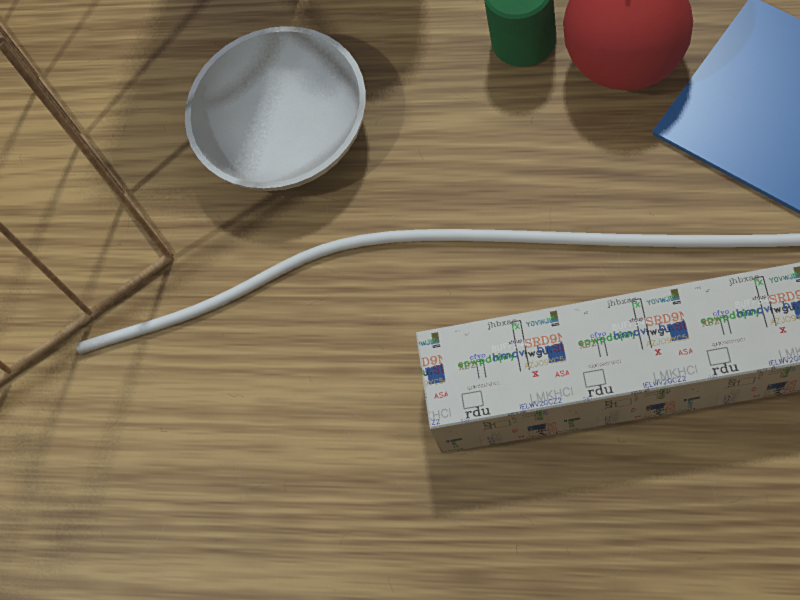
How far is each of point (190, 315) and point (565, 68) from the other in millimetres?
225

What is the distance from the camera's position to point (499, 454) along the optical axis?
582mm

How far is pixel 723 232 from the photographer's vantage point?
0.606 metres

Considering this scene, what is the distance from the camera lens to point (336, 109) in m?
0.658

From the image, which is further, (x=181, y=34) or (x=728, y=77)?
(x=181, y=34)

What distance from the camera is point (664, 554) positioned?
55.4 centimetres

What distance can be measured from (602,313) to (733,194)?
106mm

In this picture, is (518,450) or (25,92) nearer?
(518,450)

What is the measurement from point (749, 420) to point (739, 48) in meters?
0.190

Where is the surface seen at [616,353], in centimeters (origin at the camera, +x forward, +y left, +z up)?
(54.9, -9.2, -2.3)

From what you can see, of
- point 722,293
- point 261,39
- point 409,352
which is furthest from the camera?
point 261,39

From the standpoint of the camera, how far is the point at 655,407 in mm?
565

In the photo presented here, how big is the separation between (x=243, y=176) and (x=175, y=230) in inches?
1.77

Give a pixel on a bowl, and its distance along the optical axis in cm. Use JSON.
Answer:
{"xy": [275, 108], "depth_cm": 66.5}

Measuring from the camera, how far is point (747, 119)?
0.621 meters

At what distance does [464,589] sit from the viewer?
562 millimetres

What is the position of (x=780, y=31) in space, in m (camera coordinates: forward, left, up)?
(0.636, -0.188, 0.133)

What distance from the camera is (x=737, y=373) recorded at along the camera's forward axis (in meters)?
0.538
